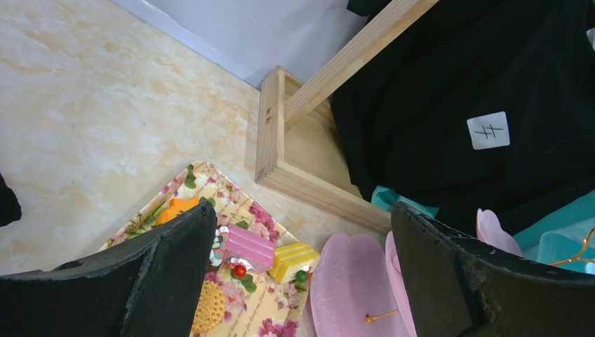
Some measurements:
For point column 532, row 299 and point column 156, row 234, whose distance to the camera is larger? point column 156, row 234
what's the real distance point column 532, row 299 to point column 409, row 175
Give it in cm. No need to be exact. Leave out the unit. 52
Depth to point column 433, row 236, please. Give it in cm. No need to be exact. Leave out the unit. 10
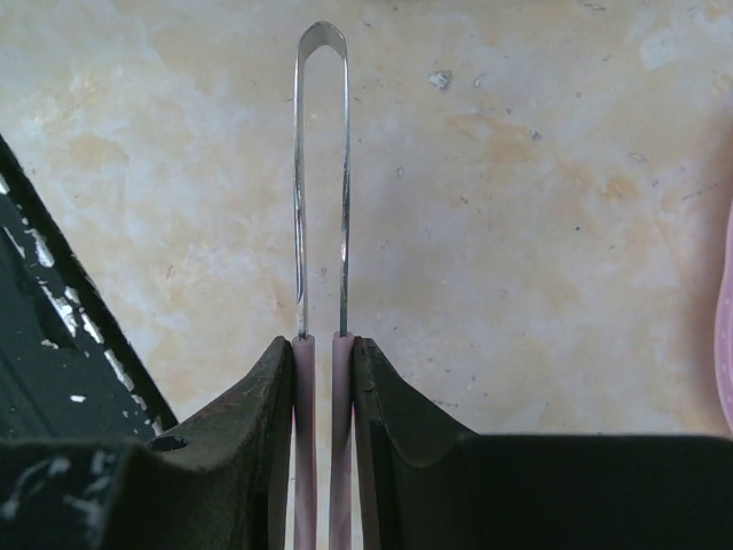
what's the real distance point column 422, row 47 to point column 649, row 133
Give it in cm. No need to be exact. Leave out the unit. 10
Depth to point column 39, row 142, please. Give it in cm. No need to be exact. Leave out the unit. 19
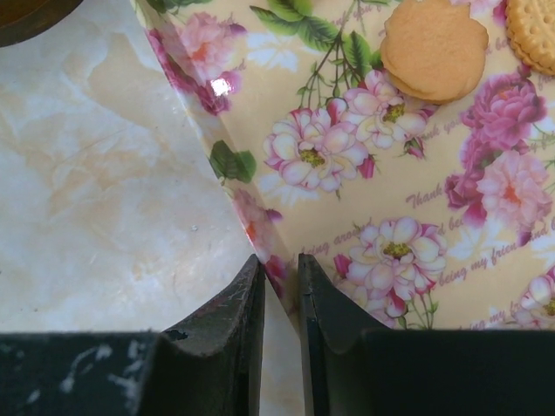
what's the real distance point column 156, row 87 to point column 309, row 162
Give it in cm. No need to be exact. Leave out the unit. 7
Depth to point column 283, row 170, please. Give it in cm. No need to be exact. Leave out the unit. 15
